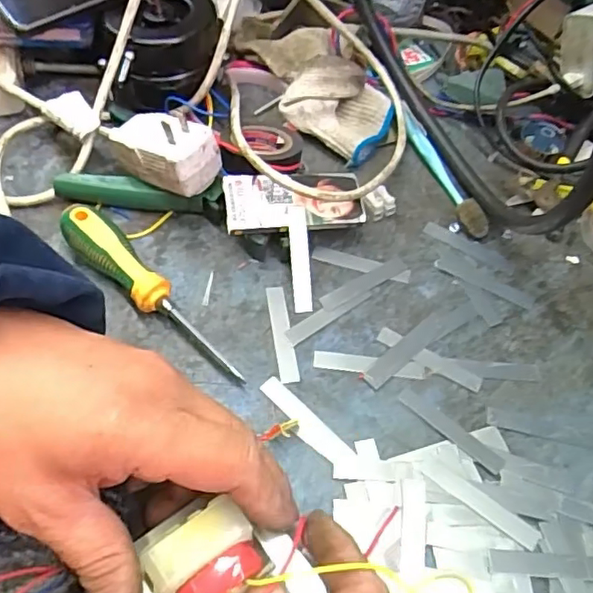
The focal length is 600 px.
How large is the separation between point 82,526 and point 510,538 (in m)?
0.207

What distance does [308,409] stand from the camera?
338mm

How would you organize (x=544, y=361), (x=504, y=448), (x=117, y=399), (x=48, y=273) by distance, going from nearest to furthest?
1. (x=117, y=399)
2. (x=48, y=273)
3. (x=504, y=448)
4. (x=544, y=361)

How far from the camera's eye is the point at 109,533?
0.769 feet

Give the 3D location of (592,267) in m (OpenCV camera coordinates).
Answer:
(0.202, -0.020, 0.410)

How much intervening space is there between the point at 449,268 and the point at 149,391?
241 millimetres

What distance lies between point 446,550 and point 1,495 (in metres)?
0.207

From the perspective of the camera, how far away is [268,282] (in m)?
0.387

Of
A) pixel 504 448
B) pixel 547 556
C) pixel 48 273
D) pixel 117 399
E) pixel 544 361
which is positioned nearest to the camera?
pixel 117 399

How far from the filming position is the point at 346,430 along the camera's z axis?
33.4 cm

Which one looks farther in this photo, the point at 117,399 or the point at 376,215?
the point at 376,215

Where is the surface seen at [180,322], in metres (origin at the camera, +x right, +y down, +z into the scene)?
(-0.068, 0.016, 0.355)

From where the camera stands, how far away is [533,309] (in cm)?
38.9

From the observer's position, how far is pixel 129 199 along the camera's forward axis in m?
0.403

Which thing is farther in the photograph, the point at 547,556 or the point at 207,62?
the point at 207,62

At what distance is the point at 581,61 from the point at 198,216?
0.295 metres

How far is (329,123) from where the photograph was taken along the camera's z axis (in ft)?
1.465

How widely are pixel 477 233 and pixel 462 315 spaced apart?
0.209 ft

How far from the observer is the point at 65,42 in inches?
17.91

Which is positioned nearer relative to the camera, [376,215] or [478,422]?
[478,422]

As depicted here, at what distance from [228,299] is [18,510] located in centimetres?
18.5

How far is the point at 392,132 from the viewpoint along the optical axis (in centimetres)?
46.4

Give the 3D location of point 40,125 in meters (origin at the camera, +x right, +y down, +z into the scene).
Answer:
(-0.184, -0.123, 0.432)
